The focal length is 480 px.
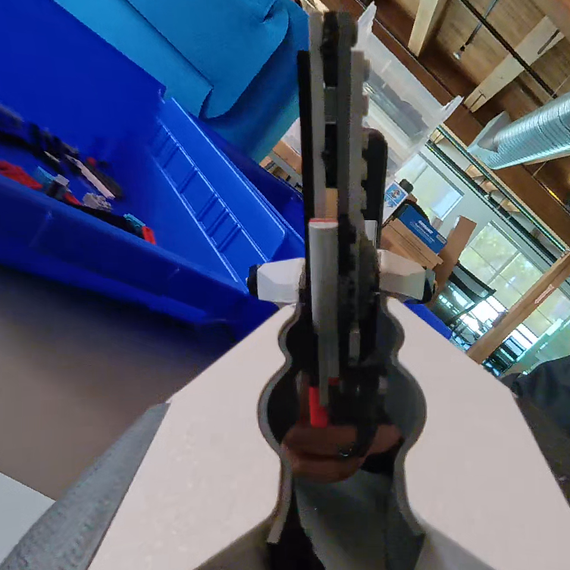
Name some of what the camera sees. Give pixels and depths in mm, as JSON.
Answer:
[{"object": "blue bin", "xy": [21, 51], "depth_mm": 474}]

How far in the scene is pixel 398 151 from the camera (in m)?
1.80

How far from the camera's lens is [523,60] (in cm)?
477.9

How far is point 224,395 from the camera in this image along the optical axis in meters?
0.10

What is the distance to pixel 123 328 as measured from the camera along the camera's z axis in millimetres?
315

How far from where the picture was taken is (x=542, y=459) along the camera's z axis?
0.238 feet

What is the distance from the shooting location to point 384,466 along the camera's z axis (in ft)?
1.10

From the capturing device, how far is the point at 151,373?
0.959 ft

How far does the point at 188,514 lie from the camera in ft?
0.23
